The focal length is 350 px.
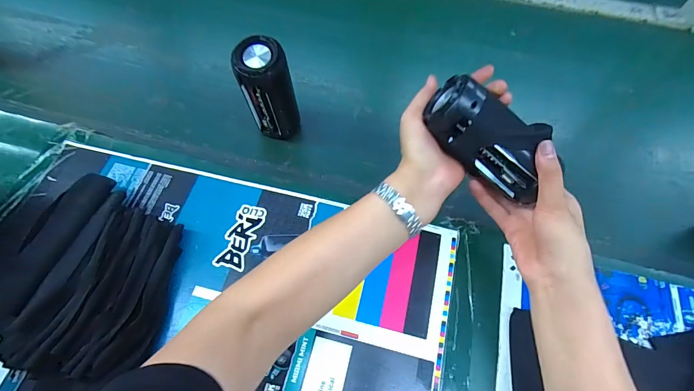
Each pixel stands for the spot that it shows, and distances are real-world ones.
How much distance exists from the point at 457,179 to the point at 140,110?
471 millimetres

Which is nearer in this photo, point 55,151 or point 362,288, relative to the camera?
point 362,288

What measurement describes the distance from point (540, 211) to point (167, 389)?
0.324m

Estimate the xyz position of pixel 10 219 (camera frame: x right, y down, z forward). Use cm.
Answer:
(-40.7, 2.8, 42.3)

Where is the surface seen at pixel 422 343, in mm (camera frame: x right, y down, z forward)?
(82, 161, 381)

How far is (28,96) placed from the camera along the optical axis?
20.66 inches

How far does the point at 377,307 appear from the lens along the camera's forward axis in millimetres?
397

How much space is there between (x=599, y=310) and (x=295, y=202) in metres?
0.333

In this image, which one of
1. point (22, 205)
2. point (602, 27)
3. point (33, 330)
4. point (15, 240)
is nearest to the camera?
point (33, 330)

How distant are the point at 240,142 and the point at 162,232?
0.544 ft

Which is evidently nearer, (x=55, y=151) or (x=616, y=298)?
(x=616, y=298)

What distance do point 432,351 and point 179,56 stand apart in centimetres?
59.7

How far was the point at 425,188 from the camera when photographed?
33.8 cm

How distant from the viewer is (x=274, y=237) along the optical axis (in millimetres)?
436

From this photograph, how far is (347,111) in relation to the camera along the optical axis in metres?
0.542

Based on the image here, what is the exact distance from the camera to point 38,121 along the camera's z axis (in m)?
0.493

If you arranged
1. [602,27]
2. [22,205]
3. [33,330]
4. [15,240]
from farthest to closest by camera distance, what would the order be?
[602,27], [22,205], [15,240], [33,330]

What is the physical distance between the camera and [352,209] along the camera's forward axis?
1.098 feet

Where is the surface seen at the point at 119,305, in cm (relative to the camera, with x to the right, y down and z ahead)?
(-23.7, 11.4, 36.4)

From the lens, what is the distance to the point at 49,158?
473 millimetres

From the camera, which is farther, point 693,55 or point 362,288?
point 693,55

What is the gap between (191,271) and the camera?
419mm
